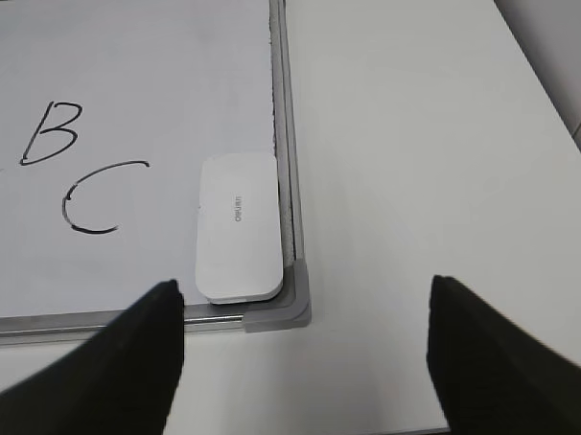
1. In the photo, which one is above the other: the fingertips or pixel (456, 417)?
The fingertips.
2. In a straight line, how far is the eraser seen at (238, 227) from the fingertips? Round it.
23 centimetres.
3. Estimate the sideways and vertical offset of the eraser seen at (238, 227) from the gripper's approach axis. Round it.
Left by 4 centimetres, down by 8 centimetres.
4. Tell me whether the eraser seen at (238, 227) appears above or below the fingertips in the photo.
Above.
